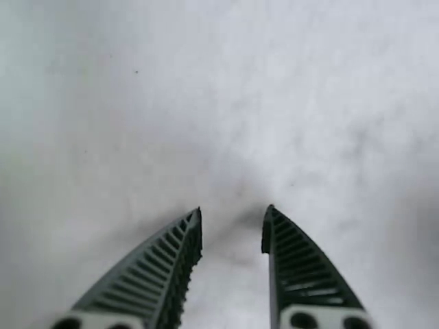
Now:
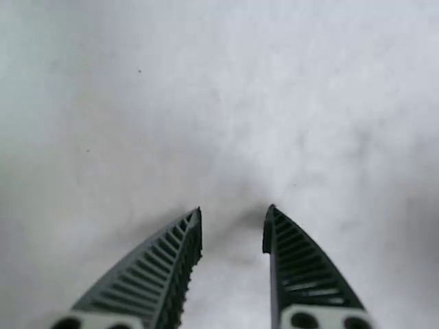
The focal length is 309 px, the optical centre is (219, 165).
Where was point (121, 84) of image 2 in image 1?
[118, 85]
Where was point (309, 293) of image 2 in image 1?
[308, 293]
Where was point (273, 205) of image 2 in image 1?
[272, 205]
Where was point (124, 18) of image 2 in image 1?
[121, 19]
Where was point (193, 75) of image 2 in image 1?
[191, 76]
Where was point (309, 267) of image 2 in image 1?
[305, 268]
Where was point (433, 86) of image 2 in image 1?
[431, 85]
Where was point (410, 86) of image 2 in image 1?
[408, 85]
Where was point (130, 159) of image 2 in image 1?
[128, 160]
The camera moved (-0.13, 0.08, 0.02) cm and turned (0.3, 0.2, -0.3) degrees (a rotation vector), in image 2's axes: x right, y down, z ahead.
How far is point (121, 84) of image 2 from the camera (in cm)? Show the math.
Same point in image 1: (118, 85)
Lens distortion: small
Corrected for the turn = (118, 85) rotated by (-0.3, -0.2, 0.3) degrees = (117, 86)
Parallax in x = 117 - 121 = -4 px, too small to triangulate
Depth by eye ~ 13.1 cm
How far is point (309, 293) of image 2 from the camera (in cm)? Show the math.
Same point in image 1: (308, 293)
Lens distortion: small
Corrected for the turn = (308, 293) rotated by (-0.3, -0.2, 0.3) degrees = (306, 295)
Parallax in x = 306 - 309 = -3 px, too small to triangulate
Depth by eye ~ 8.1 cm
